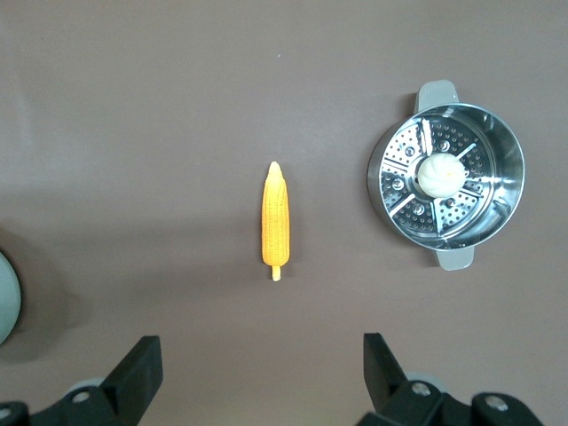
> if the hand moves 17 cm straight ahead, does it still fall short of the corn
Reply YES or NO.
YES
